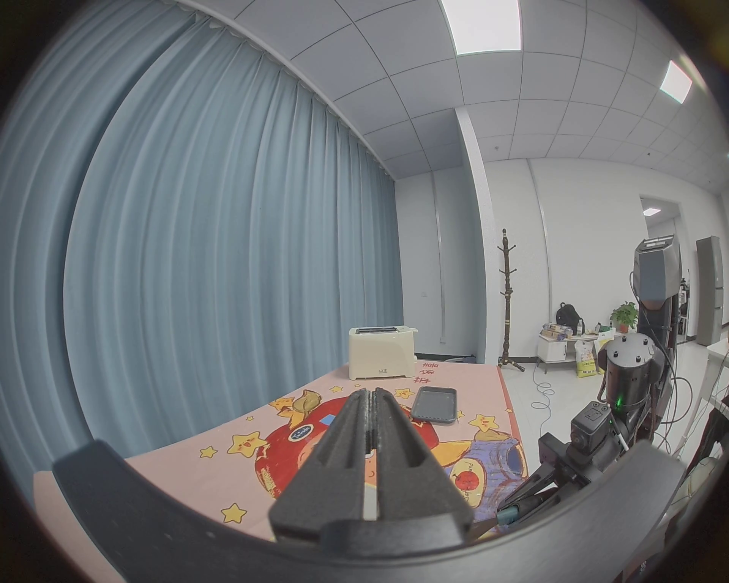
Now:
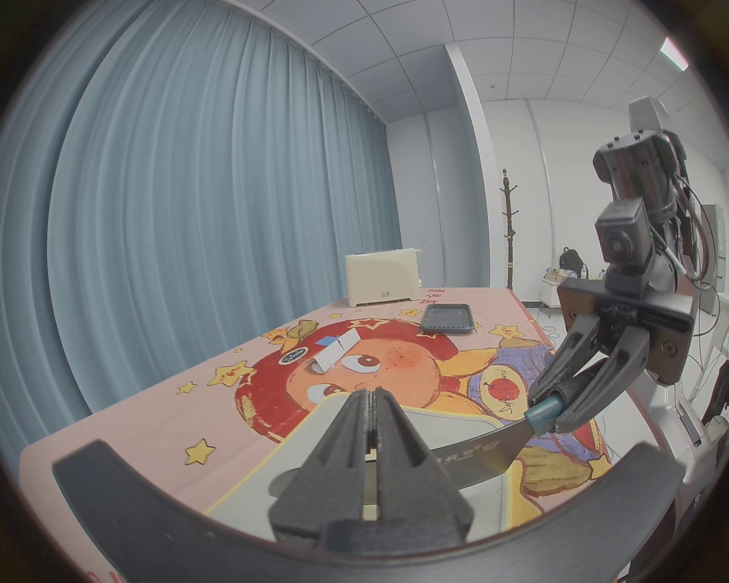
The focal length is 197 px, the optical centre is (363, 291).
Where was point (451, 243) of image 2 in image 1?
[450, 298]
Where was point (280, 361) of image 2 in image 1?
[290, 437]
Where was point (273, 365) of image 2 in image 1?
[284, 441]
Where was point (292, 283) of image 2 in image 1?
[294, 336]
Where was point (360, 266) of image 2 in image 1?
[362, 343]
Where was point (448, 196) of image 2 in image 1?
[450, 253]
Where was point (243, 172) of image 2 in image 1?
[259, 228]
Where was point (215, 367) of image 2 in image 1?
[231, 434]
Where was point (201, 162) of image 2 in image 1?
[221, 215]
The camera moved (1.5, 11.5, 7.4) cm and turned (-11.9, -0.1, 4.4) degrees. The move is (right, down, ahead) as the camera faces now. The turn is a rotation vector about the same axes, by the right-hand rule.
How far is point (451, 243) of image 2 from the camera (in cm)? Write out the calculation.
In image 1: (450, 298)
Lens distortion: small
Corrected for the turn = (450, 298) rotated by (11.9, 0.1, -4.4) degrees = (451, 250)
Shift in y = 250 − 243 = 7 px, too small to triangulate
Estimated depth ≈ 256.2 cm
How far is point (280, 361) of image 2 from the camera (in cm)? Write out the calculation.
In image 1: (290, 437)
Lens distortion: too large to triangulate
Estimated depth ≈ 32.4 cm
